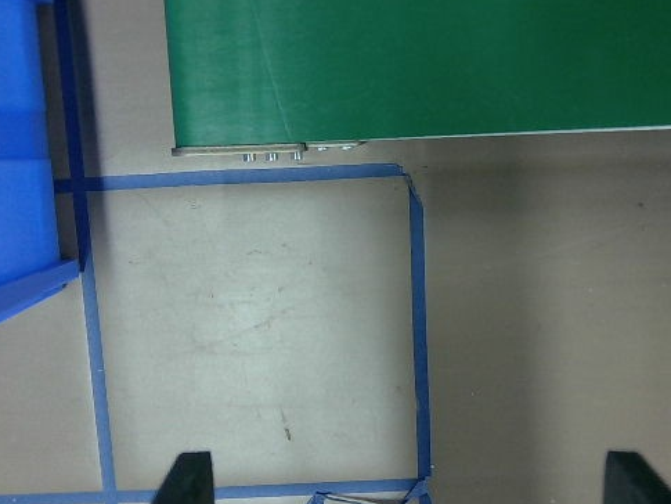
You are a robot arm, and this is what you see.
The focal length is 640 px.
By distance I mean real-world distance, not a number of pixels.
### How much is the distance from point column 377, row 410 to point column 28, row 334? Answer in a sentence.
The distance is about 26.4 centimeters.

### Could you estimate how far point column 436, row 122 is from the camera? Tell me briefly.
Somewhere near 37.7 centimeters.

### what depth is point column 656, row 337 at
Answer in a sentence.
I'd estimate 46.5 centimeters.

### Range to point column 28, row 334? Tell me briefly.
Around 48.5 centimeters.

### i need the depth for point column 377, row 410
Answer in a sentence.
It's 48.4 centimeters away.

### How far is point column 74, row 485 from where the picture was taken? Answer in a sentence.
It's roughly 50.3 centimeters from the lens.

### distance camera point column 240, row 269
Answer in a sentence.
It's 47.0 centimeters away.

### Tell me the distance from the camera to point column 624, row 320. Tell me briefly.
Close to 46.5 centimeters.

